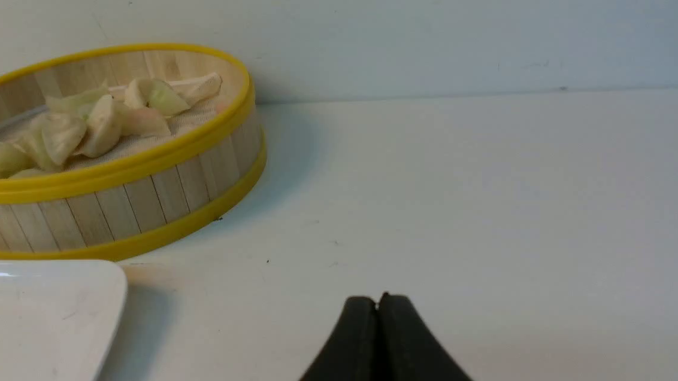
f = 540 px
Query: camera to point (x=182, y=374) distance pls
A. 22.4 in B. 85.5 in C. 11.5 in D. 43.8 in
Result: C.
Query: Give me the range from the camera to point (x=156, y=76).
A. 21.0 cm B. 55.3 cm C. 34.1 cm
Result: B.
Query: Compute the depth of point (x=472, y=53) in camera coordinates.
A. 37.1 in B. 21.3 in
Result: B.
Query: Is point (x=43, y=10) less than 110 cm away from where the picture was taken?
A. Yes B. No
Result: A.
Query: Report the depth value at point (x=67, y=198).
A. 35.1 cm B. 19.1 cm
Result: A.
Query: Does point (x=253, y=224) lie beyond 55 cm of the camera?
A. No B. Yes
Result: A.
